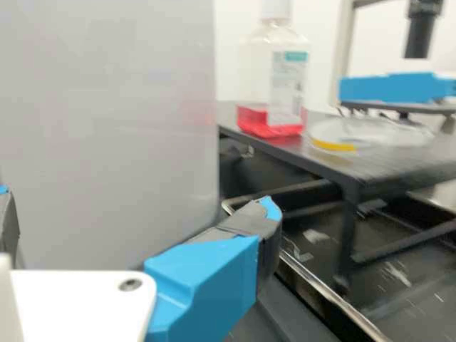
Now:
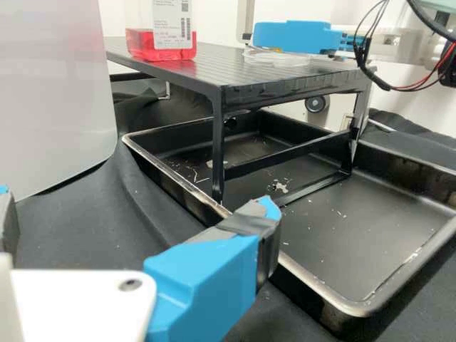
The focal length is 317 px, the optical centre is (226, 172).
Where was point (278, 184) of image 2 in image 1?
[394, 271]
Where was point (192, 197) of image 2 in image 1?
[307, 286]
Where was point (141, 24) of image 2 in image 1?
[255, 103]
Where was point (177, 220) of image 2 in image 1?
[287, 308]
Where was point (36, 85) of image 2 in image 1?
[160, 161]
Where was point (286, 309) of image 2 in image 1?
out of view
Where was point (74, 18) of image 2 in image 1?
[196, 99]
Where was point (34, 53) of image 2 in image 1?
[163, 133]
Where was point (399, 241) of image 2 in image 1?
out of view
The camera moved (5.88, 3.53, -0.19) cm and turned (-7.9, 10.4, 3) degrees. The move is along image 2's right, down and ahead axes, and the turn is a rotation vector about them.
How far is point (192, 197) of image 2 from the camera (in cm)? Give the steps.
In image 1: (307, 286)
Lens distortion: small
Corrected for the turn = (307, 286) rotated by (7.9, -10.4, -3) degrees = (250, 233)
Disparity in x = 250 - 192 = 58 px
Pixels from centre = 250 - 226 = 24 px
Depth = (focal length * move right - pixels from centre * move ahead) / disparity = (317 * 5.88 - 24 * (-0.19)) / 58 = (1863.96 - (-4.56)) / 58 = 1868.52 / 58 = 32.2 cm
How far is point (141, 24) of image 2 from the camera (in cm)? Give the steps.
In image 1: (255, 103)
Lens distortion: small
Corrected for the turn = (255, 103) rotated by (7.9, -10.4, -3) degrees = (192, 55)
Disparity in x = 192 - 141 = 51 px
Pixels from centre = 192 - 226 = -34 px
Depth = (focal length * move right - pixels from centre * move ahead) / disparity = (317 * 5.88 - (-34) * (-0.19)) / 51 = (1863.96 - 6.46) / 51 = 1857.5 / 51 = 36.4 cm
